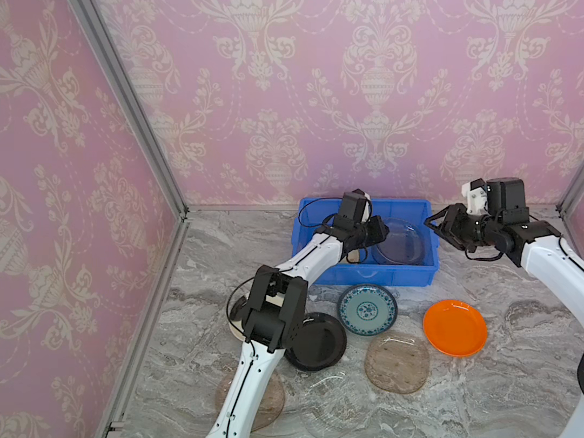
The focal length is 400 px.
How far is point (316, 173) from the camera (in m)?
1.18
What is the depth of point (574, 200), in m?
1.22
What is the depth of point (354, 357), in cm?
93.0
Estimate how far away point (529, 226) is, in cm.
66.9
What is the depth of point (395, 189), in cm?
122.1
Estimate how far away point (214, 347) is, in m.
0.95
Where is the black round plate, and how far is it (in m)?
(309, 341), 0.937 m
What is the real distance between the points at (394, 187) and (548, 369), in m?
0.64
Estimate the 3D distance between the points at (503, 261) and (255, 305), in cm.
72.4
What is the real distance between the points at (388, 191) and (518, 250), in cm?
62.1
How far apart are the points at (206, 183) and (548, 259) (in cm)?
97.9
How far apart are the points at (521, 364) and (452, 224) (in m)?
0.39
